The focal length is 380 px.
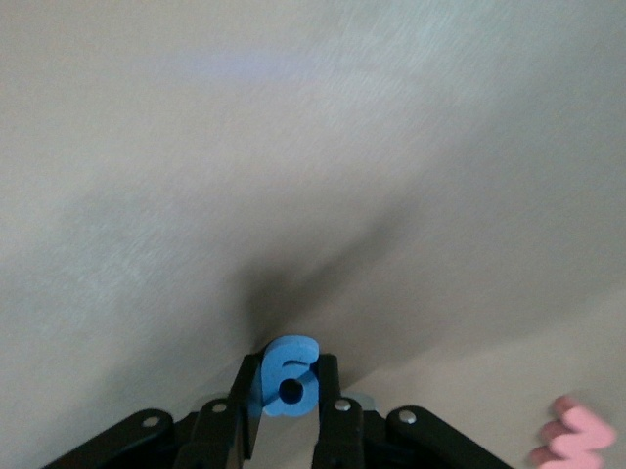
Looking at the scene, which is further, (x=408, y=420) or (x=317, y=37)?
(x=317, y=37)

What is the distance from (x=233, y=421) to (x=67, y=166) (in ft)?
0.363

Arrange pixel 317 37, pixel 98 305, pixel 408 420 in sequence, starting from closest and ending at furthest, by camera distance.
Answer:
1. pixel 408 420
2. pixel 317 37
3. pixel 98 305

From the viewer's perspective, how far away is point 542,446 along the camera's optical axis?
169 millimetres

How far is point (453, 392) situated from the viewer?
16.3 centimetres

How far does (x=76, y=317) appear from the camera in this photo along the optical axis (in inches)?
6.10

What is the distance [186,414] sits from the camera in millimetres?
166

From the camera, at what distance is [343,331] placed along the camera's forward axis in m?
0.156

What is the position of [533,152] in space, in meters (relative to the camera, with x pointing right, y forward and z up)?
(0.081, 0.140, 0.031)

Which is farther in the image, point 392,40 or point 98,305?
point 98,305

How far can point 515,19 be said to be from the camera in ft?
0.426

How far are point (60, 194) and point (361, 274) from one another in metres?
0.120

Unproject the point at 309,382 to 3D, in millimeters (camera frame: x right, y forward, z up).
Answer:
(-2, 150, -58)

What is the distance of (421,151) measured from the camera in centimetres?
14.0

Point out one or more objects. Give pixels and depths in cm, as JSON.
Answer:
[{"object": "pink-looking letter", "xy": [577, 444], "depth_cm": 16.0}, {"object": "small blue letter", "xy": [289, 381], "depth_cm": 15.6}]

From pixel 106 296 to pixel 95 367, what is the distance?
1.33 inches

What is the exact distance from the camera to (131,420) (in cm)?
10.9

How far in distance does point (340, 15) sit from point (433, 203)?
75 millimetres
